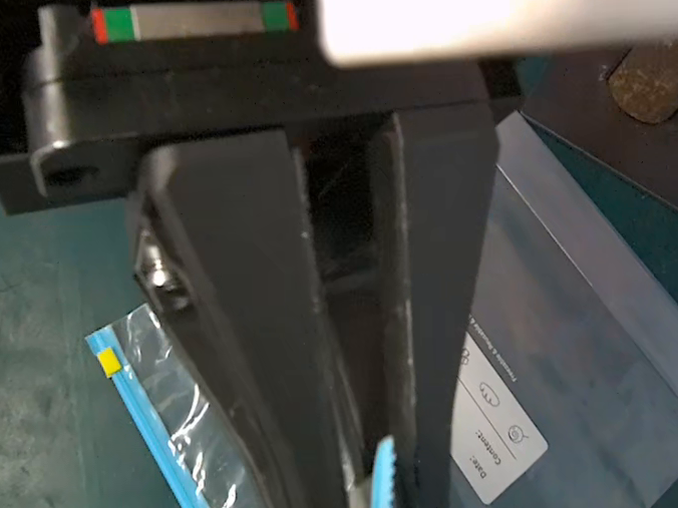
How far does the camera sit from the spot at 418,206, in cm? 11.1
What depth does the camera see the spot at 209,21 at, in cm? 10.3
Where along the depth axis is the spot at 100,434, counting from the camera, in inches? 15.7
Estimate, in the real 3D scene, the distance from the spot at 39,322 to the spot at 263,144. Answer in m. 0.360
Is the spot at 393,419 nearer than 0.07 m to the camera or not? no
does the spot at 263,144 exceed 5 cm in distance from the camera yes
